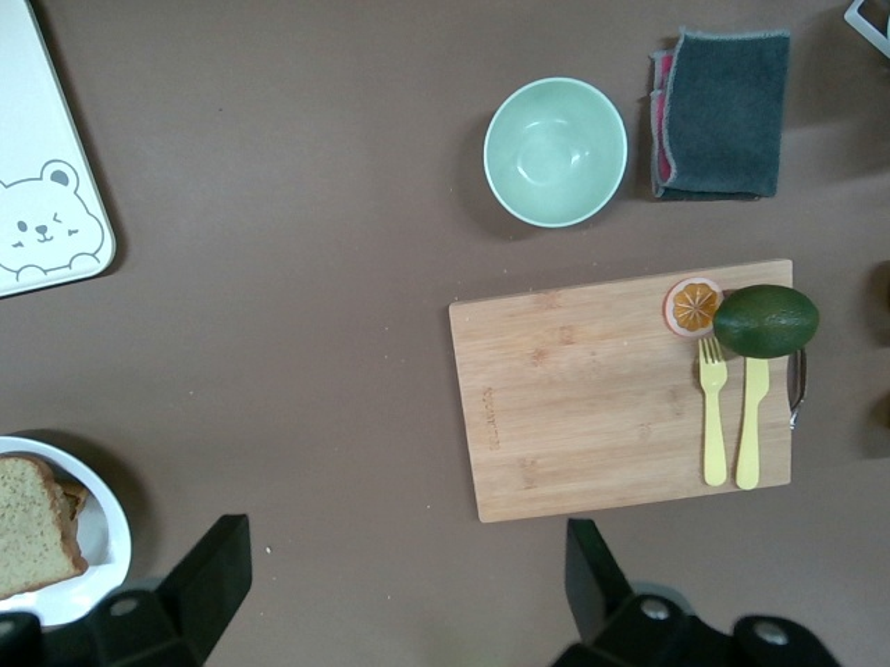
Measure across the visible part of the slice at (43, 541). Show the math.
Physical span ≈ 12.3 cm
Opposite edges: (43, 463), (43, 587)
Apparent span = 587 - 463 = 124 px
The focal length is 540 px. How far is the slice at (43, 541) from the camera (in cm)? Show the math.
Distance = focal length · physical span / apparent span = 540 · 12.3 / 124 = 53.6 cm
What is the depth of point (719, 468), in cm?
55.0
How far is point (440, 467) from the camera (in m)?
0.571
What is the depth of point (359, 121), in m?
0.496
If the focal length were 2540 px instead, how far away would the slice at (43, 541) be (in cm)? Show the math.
Distance = focal length · physical span / apparent span = 2540 · 12.3 / 124 = 252.0 cm
